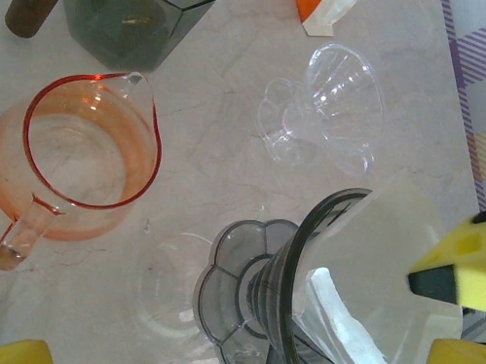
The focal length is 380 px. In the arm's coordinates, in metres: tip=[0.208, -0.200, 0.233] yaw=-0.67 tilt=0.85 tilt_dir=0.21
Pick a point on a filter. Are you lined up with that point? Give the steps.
Filter: at (349, 335)
Going straight down, the gripper lands at: (55, 309)
Offset right in the picture: about 0.062 m
Offset up in the picture: about -0.002 m
Picture right, in the arm's axes = (cos(yaw), sin(yaw)) = (cos(-0.67), sin(-0.67)) = (0.784, -0.621)
Picture up, in the arm's axes = (-sin(yaw), cos(yaw)) = (0.621, 0.784)
Move = offset right * picture right + offset up * picture up = 0.062 * (0.784, -0.621) + (-0.002) * (0.621, 0.784) = (0.047, -0.040) m
Goal = tip + move = (0.208, -0.200) + (0.047, -0.040) = (0.255, -0.240) m
Length of the move = sqrt(0.047^2 + (-0.040)^2) = 0.062 m
Lined up (within 0.02 m)? 0.062 >= 0.02, so no
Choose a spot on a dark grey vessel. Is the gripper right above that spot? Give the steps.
Dark grey vessel: at (139, 14)
Going straight down, the gripper lands at: (55, 309)
Offset right in the picture: about 0.022 m
Offset up in the picture: about 0.188 m
Picture right, in the arm's axes = (cos(yaw), sin(yaw)) = (cos(-0.67), sin(-0.67)) = (0.784, -0.621)
Picture up, in the arm's axes = (-sin(yaw), cos(yaw)) = (0.621, 0.784)
Move = offset right * picture right + offset up * picture up = 0.022 * (0.784, -0.621) + 0.188 * (0.621, 0.784) = (0.134, 0.134) m
Goal = tip + move = (0.208, -0.200) + (0.134, 0.134) = (0.342, -0.066) m
Length of the move = sqrt(0.134^2 + 0.134^2) = 0.190 m
Lined up (within 0.02 m)? 0.190 >= 0.02, so no
